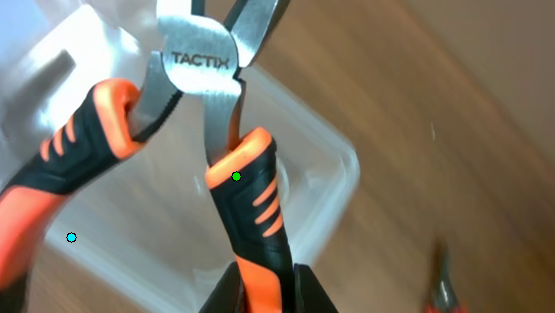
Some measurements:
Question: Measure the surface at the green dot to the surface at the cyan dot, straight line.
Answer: Somewhere around 0.286 m.

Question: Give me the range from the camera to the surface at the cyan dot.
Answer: That's 0.287 m.

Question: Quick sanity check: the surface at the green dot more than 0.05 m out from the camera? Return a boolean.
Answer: true

